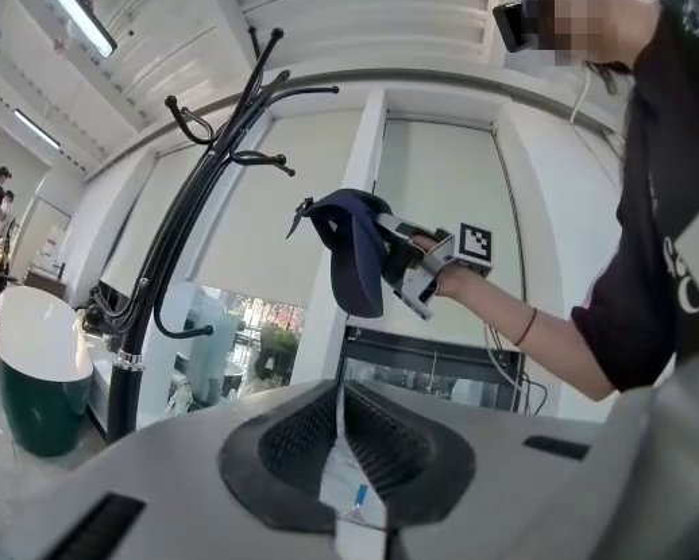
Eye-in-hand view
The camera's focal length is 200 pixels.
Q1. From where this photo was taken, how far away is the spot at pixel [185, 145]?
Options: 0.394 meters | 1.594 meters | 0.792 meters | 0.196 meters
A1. 1.594 meters

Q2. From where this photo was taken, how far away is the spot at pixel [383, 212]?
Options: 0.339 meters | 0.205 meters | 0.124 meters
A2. 0.339 meters

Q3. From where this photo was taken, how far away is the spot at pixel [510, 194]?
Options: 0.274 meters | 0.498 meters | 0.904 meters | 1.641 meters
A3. 0.904 meters

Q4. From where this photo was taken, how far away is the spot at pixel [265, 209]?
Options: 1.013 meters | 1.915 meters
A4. 1.013 meters

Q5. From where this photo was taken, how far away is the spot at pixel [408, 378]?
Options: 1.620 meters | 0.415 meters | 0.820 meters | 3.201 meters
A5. 0.820 meters

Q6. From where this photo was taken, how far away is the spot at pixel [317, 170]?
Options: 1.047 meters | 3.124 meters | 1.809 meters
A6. 1.047 meters

